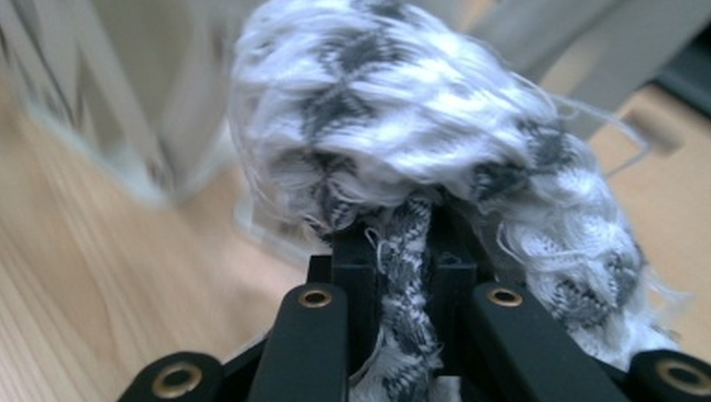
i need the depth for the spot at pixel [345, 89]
7.5 cm.

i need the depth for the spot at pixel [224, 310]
14.6 cm.

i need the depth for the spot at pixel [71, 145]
17.2 cm.

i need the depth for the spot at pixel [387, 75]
7.5 cm.

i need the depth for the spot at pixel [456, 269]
7.4 cm.

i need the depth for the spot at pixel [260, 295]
15.3 cm.

